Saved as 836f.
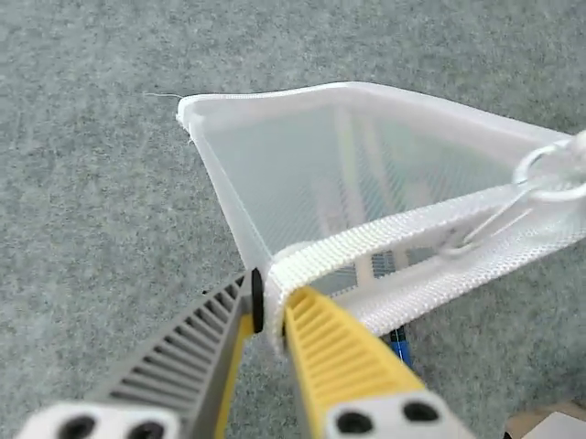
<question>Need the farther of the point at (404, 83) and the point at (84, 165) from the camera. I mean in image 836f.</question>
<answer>the point at (404, 83)</answer>
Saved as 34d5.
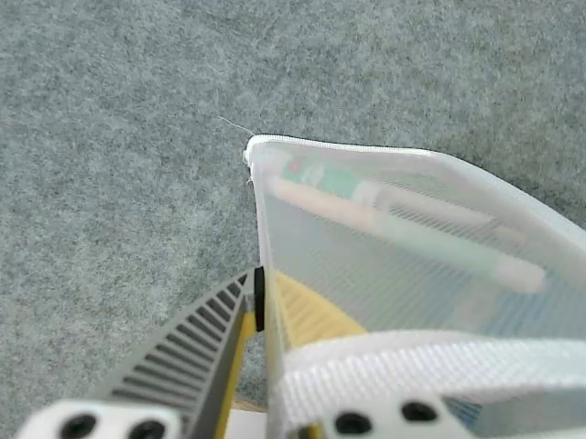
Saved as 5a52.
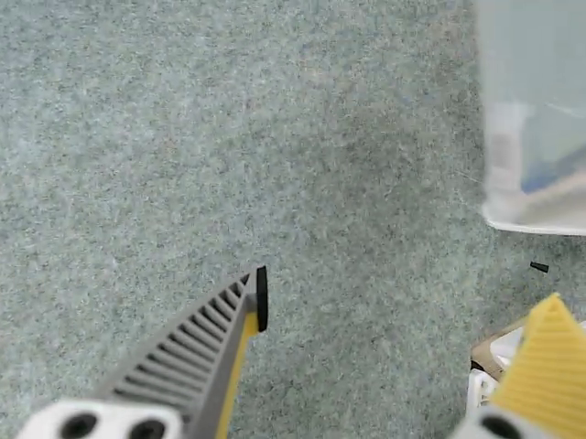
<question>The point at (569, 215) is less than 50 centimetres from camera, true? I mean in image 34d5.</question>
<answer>yes</answer>
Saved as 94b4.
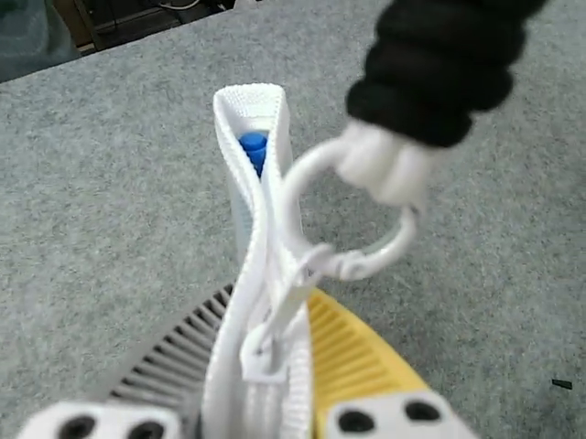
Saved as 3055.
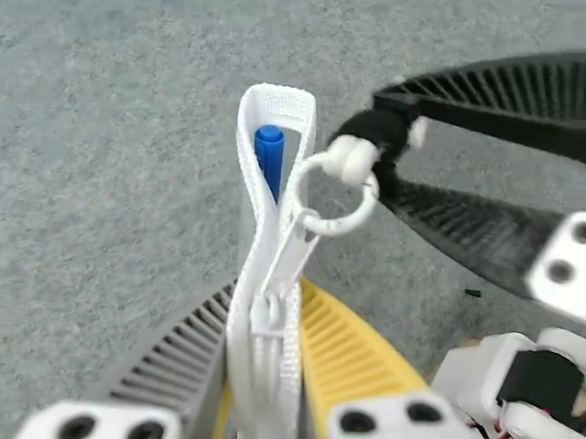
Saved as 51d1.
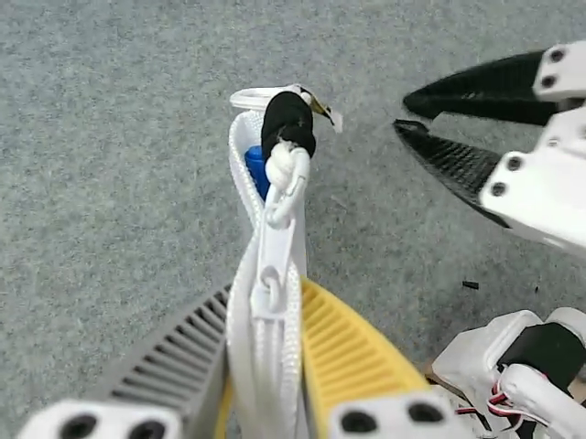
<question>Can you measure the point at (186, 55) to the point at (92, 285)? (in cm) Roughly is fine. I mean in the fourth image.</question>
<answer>around 25 centimetres</answer>
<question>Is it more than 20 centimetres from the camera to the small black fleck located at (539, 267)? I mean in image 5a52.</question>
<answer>yes</answer>
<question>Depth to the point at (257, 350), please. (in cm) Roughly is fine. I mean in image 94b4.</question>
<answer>around 10 centimetres</answer>
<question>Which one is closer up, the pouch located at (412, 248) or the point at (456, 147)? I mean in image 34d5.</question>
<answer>the pouch located at (412, 248)</answer>
